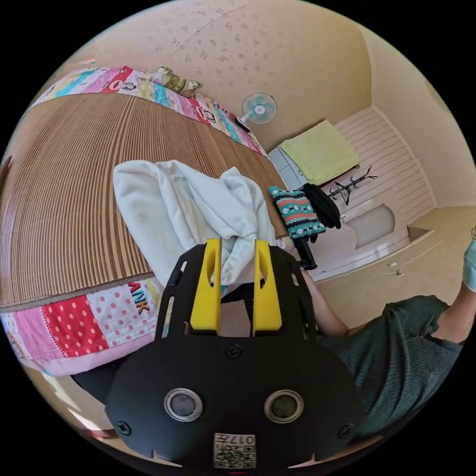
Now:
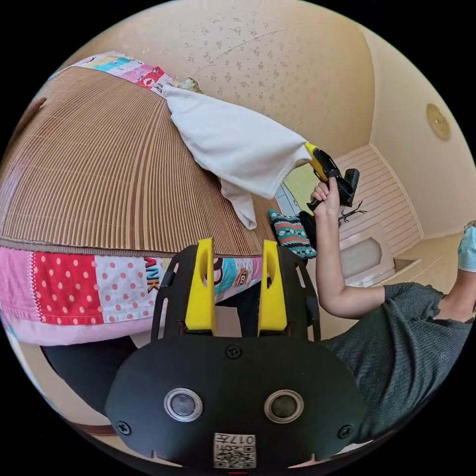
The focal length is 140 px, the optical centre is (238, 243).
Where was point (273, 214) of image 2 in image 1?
[274, 191]
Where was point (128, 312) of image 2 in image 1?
[126, 334]
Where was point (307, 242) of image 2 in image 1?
[314, 217]
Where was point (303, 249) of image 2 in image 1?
[310, 226]
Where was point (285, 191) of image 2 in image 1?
[289, 161]
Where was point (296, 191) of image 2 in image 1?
[300, 160]
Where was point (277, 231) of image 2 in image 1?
[281, 209]
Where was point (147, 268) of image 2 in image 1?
[132, 294]
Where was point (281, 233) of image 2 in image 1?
[284, 210]
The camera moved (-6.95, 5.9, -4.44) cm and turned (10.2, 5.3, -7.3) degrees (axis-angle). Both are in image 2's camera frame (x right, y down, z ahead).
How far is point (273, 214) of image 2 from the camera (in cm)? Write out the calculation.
Match in image 1: (274, 191)
Lens distortion: small
Corrected for the turn = (274, 191) rotated by (-10.2, -5.3, 7.3) degrees = (264, 222)
Disparity in x = 264 - 273 = -9 px, too small to triangulate
Depth by eye ≈ 102.8 cm
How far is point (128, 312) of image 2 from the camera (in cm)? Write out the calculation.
Match in image 1: (126, 334)
Lens distortion: too large to triangulate
Depth by eye ≈ 17.8 cm
